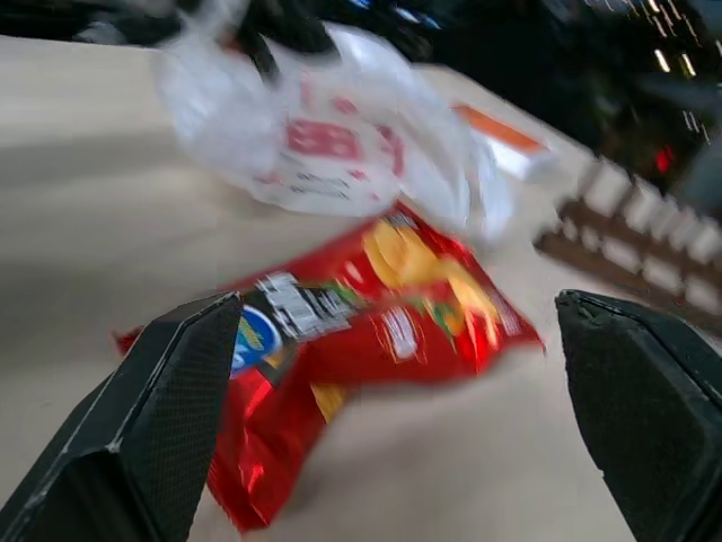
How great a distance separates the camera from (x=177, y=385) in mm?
68

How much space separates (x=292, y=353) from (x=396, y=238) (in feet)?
0.39

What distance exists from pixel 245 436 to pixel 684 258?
0.42 m

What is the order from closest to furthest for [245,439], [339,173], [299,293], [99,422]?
[99,422]
[245,439]
[299,293]
[339,173]

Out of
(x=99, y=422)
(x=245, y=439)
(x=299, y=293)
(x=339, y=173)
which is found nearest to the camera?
(x=99, y=422)

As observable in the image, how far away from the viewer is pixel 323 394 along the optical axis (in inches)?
7.83

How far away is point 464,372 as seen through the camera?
223 millimetres

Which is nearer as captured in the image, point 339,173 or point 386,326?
point 386,326

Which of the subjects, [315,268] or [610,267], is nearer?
[315,268]

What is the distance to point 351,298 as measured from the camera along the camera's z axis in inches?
9.25

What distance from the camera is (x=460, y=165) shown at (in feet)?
1.13

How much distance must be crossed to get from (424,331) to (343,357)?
43 mm

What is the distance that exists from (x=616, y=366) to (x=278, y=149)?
281 mm

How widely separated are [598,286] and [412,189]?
0.17 meters

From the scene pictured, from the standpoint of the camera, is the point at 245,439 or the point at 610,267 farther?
the point at 610,267

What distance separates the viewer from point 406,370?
209 millimetres

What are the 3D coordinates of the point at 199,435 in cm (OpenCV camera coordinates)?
(-2.7, 2.8, 7.5)

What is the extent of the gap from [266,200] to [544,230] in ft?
0.80

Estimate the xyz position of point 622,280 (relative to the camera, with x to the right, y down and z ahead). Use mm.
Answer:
(223, 7, 369)

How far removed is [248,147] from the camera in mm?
300

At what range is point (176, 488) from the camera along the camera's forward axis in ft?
0.22

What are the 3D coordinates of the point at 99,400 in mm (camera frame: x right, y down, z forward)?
(-36, 18, 62)

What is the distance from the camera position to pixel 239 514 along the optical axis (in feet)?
0.49
